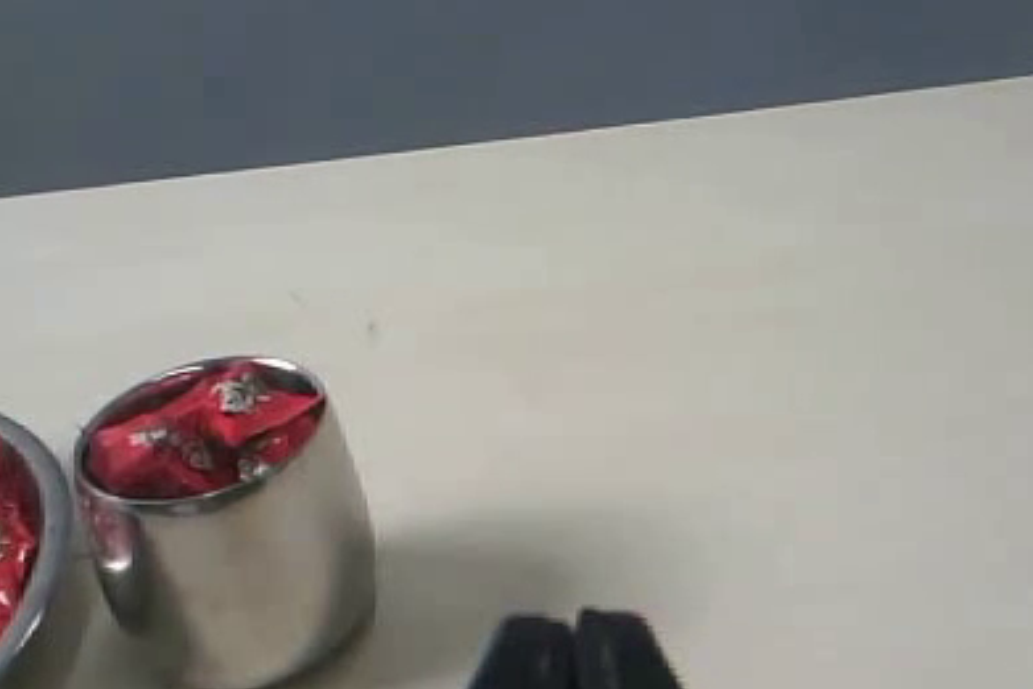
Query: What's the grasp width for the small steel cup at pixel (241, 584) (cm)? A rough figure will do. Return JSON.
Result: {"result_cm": 7}
